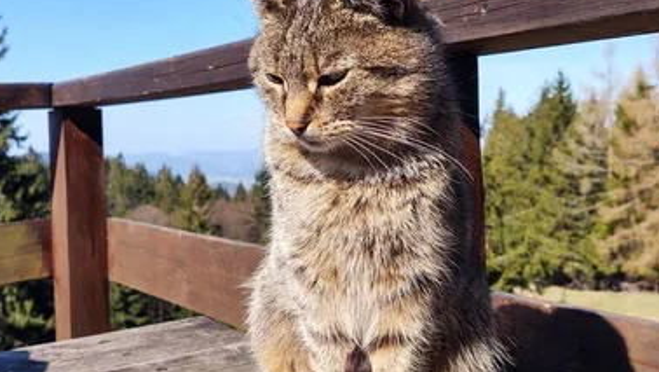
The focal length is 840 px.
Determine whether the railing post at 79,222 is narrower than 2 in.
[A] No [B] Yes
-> A
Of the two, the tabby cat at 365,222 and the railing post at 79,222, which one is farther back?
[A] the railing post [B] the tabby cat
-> A
